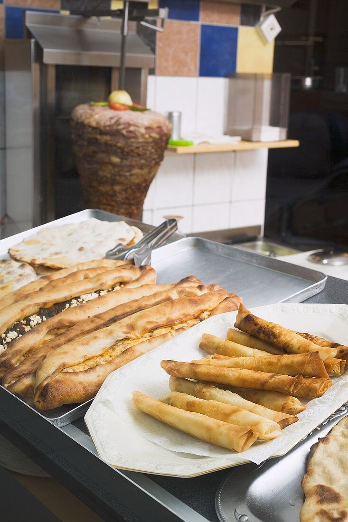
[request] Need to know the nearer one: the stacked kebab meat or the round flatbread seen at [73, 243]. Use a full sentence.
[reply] Of the two, the stacked kebab meat and the round flatbread seen at [73, 243], the one nearest the camera is the round flatbread.
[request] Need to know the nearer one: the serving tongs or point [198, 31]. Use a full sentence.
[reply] Of the two, the serving tongs and point [198, 31], the one nearest the camera is the serving tongs.
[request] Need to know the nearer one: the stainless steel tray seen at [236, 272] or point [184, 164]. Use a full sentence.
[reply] Of the two, the stainless steel tray seen at [236, 272] and point [184, 164], the one nearest the camera is the stainless steel tray seen at [236, 272].
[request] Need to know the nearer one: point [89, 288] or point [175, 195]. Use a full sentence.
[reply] Of the two, point [89, 288] and point [175, 195], the one nearest the camera is point [89, 288].
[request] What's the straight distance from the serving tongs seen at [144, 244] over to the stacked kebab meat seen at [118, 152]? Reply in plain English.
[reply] Straight-line distance, the serving tongs seen at [144, 244] to the stacked kebab meat seen at [118, 152]: 0.90 m.
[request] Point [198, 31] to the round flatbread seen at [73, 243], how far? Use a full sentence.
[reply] A string stretched from point [198, 31] to the round flatbread seen at [73, 243] would measure 1.95 m.
